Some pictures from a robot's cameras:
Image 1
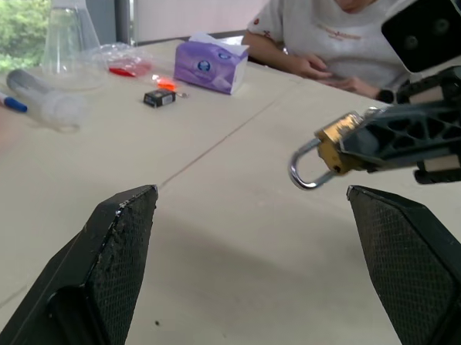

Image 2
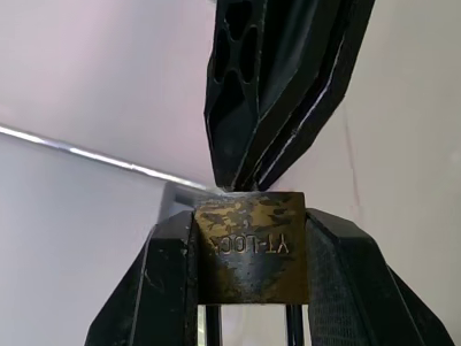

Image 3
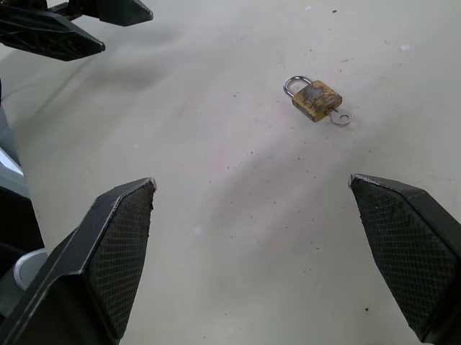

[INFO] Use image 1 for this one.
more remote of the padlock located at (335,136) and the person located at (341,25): the person
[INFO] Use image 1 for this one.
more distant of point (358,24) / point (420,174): point (358,24)
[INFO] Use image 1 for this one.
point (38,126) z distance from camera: 14.8 inches
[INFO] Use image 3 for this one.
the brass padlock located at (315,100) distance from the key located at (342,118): 0.8 inches
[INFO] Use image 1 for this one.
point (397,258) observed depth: 3.0 inches
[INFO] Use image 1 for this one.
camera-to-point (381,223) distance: 3.3 inches
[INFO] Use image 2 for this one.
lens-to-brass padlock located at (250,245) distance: 3.7 inches
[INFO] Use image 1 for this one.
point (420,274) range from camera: 2.6 inches
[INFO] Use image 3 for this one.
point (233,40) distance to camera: 10.0 inches
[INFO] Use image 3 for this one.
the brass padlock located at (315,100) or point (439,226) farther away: the brass padlock located at (315,100)
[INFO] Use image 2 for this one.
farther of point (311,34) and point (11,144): point (11,144)
